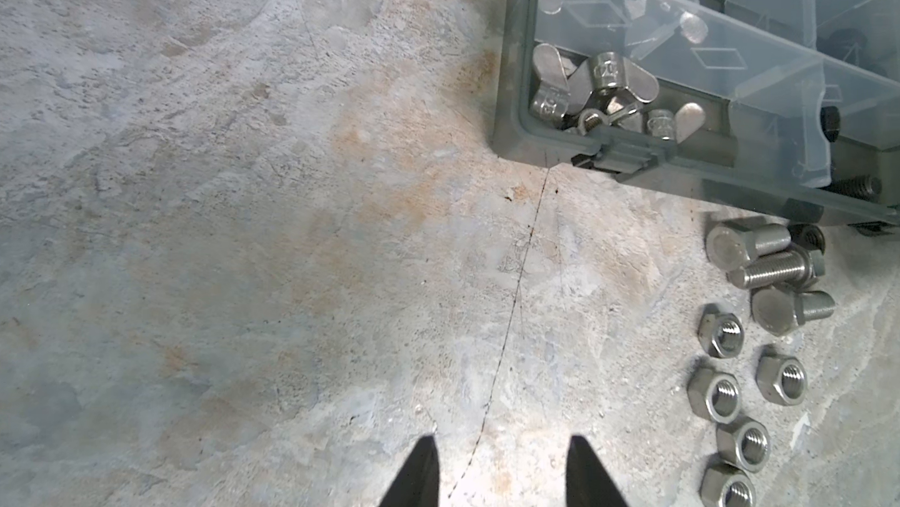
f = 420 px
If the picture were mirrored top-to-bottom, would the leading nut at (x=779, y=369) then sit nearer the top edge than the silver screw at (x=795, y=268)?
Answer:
Yes
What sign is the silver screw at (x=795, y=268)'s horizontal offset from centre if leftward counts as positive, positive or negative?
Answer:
Negative
